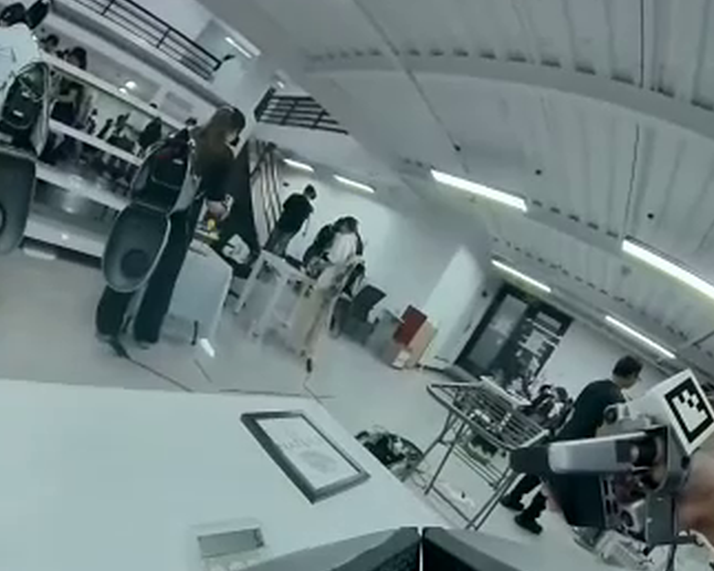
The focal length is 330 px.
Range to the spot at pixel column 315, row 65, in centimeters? Close to 370.7 cm.
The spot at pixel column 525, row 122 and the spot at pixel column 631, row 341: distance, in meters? I'd say 3.208 m.
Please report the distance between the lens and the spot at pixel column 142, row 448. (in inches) It's 14.6 in away.
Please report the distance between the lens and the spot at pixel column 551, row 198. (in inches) The camera is 133.5 in from the spot at pixel column 551, row 198.
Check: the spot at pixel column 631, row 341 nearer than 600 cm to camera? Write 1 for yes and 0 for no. 1
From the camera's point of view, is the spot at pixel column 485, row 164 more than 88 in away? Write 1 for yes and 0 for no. 1
